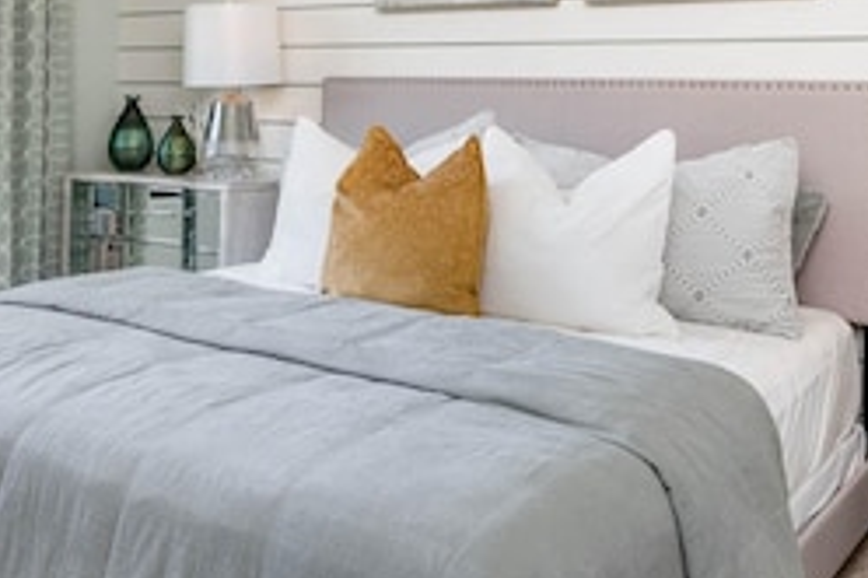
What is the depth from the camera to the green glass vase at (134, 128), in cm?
430.5
